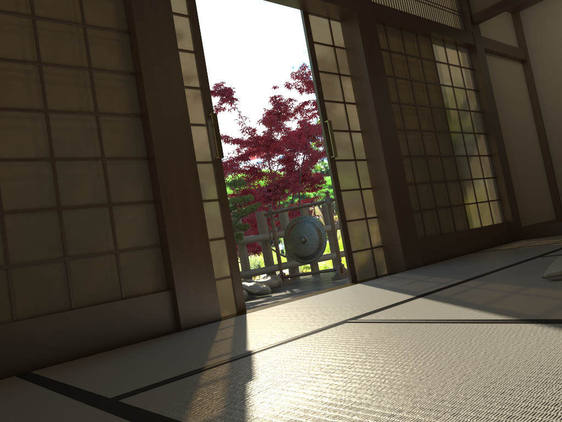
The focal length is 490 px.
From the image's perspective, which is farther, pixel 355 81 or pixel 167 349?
pixel 355 81

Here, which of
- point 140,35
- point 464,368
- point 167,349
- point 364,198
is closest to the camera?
point 464,368

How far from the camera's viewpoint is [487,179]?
5275mm

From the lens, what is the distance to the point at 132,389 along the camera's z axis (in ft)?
4.73

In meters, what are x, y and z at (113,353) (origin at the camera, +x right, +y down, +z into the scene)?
(-0.77, 0.65, 2.23)

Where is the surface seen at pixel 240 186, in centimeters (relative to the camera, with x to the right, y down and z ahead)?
(-46, -27, 542)

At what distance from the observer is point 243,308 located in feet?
10.2

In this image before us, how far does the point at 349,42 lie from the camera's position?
4.20 metres

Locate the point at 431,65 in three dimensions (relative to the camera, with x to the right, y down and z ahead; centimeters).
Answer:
(152, -148, 494)

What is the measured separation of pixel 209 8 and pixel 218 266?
30.1ft

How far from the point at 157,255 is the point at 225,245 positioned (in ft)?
1.76

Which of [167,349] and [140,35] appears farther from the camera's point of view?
[140,35]

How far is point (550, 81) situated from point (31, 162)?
244 inches

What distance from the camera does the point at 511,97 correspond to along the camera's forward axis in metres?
5.99

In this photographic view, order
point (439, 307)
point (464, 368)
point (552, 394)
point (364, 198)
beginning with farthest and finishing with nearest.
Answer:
point (364, 198)
point (439, 307)
point (464, 368)
point (552, 394)

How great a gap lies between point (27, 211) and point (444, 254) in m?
3.44

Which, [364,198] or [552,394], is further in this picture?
[364,198]

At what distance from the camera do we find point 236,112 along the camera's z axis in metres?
10.7

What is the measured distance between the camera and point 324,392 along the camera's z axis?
1098mm

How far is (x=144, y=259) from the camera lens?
2653 millimetres

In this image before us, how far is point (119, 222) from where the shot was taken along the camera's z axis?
260cm

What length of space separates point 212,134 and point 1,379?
183 cm

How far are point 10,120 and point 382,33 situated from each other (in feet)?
10.9
